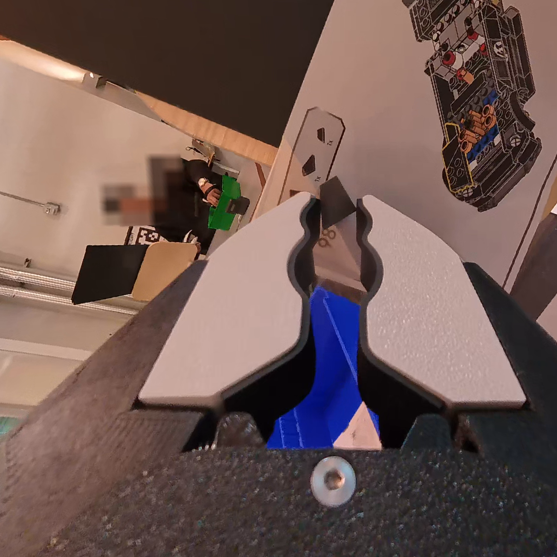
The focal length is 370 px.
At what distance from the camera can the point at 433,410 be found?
0.06 metres

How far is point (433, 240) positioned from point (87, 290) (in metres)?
1.85

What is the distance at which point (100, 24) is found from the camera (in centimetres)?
16.6

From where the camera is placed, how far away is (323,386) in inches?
24.25

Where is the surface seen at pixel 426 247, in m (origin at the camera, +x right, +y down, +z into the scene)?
(0.040, -0.008, 0.094)

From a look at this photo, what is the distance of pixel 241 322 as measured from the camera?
81 millimetres

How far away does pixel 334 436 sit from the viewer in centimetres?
57.4

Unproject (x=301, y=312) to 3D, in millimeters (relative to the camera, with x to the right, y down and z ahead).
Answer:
(6, 7, 81)

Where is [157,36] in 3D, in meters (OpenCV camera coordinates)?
(-0.054, -0.110, 0.164)

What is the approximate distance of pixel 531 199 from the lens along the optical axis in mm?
152

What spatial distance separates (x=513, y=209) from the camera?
0.15 meters

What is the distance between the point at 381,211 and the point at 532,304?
0.967ft

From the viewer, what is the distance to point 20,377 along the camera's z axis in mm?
4895

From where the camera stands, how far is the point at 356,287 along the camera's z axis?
152mm
